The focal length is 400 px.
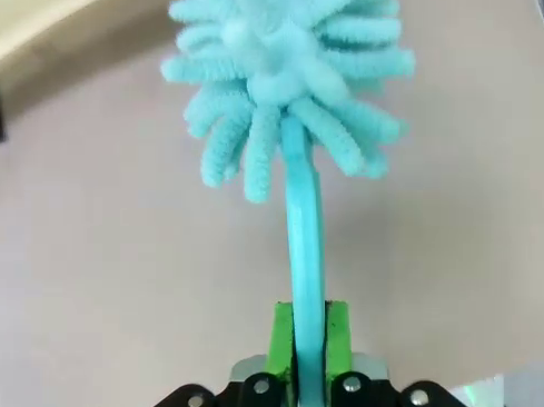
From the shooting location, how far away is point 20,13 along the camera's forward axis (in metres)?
0.200

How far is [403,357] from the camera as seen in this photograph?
365 mm

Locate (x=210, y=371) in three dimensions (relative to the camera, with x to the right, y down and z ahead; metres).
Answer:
(-0.067, 0.176, 0.395)

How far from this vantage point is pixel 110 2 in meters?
0.349

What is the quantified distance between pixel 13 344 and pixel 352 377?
512 millimetres

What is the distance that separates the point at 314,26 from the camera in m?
0.107

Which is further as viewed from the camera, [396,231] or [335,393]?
[396,231]

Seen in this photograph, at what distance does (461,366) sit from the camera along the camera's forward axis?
0.359 m

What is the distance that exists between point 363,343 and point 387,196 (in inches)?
5.73

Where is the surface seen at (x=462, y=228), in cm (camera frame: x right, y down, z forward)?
(17.4, 2.1, 33.9)

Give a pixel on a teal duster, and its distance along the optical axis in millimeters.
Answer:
(286, 59), 105 millimeters

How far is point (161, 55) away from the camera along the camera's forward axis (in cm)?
35.1

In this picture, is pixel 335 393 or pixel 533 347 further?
pixel 533 347

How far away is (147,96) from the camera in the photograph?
35.9 cm

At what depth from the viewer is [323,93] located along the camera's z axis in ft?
0.342

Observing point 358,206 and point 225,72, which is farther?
point 358,206

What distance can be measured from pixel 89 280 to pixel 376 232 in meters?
0.300

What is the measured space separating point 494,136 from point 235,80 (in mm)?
295
